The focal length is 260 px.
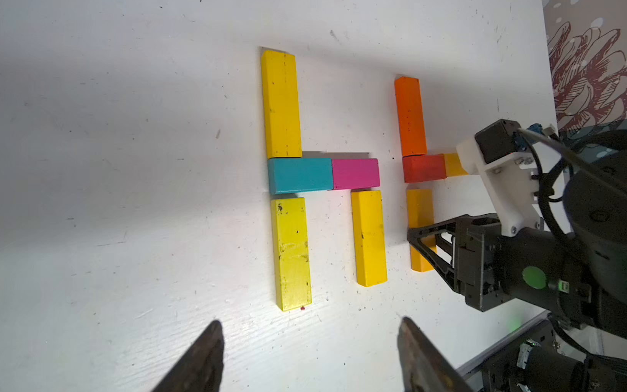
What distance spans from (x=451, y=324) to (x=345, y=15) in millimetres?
375

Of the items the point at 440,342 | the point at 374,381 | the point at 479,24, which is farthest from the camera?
the point at 479,24

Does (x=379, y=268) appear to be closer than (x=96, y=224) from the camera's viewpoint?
No

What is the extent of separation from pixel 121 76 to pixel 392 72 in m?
0.275

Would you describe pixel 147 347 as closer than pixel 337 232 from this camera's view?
Yes

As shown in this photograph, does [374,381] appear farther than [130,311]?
Yes

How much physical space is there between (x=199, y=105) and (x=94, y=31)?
0.080m

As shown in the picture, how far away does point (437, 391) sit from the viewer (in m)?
0.069

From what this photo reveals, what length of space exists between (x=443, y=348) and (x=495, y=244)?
0.564 feet

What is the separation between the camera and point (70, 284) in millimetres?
164

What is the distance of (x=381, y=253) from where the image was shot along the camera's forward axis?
268 millimetres

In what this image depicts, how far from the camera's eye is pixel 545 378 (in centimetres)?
36.9

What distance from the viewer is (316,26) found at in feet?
0.854

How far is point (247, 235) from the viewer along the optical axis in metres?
0.219

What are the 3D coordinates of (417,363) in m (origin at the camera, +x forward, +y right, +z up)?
(0.081, 0.031, -0.047)

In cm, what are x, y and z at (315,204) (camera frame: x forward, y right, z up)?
(25.2, 0.2, -0.7)

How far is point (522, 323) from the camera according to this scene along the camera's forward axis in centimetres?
42.6

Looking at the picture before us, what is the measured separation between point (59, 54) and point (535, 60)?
0.700 metres

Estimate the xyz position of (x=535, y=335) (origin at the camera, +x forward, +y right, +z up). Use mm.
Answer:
(421, 350, -205)

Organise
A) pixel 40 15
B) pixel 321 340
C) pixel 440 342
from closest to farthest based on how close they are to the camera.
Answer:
pixel 40 15, pixel 321 340, pixel 440 342

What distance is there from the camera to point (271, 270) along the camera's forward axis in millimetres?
228

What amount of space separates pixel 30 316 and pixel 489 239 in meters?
0.333

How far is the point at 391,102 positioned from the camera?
307 mm
